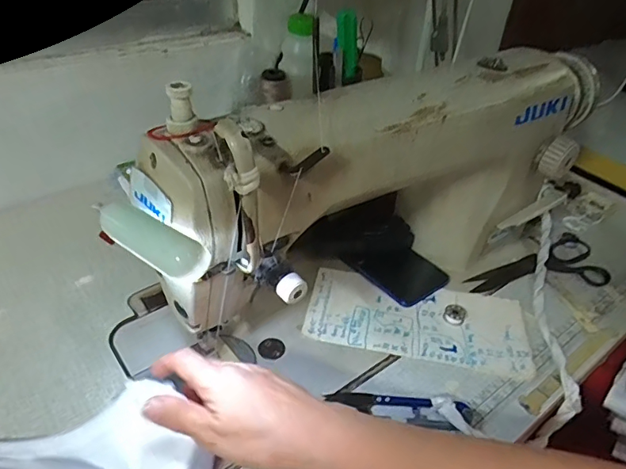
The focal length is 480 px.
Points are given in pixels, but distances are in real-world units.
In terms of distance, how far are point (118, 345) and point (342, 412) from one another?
0.232m

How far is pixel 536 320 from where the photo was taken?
1.607ft

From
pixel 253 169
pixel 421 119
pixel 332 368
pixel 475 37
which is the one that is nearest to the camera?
pixel 253 169

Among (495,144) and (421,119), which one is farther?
(495,144)

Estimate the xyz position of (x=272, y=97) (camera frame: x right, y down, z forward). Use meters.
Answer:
(-0.056, -0.192, 0.671)

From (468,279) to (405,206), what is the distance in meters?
0.111

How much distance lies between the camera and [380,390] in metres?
0.411

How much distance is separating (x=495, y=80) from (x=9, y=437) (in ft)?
1.611

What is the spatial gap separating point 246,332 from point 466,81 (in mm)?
301

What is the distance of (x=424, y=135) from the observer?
1.207 ft

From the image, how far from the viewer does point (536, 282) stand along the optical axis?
0.532m

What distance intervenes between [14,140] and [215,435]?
1.442ft

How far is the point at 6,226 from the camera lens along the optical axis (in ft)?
1.776

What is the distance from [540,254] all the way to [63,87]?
590mm

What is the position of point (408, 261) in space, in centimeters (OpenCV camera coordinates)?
(11.3, 3.2, 56.8)

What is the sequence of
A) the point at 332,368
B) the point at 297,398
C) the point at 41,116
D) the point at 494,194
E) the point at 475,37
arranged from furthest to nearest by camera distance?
the point at 475,37
the point at 41,116
the point at 494,194
the point at 332,368
the point at 297,398

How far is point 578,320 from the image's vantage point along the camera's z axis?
50.1cm

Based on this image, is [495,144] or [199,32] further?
[199,32]

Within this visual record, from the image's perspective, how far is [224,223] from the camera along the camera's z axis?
29.0 centimetres

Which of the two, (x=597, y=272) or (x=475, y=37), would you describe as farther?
(x=475, y=37)

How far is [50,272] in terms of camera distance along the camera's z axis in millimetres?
493

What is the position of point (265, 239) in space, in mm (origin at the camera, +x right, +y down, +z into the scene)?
(-32, 3, 316)

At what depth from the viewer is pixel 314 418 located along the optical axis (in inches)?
11.99
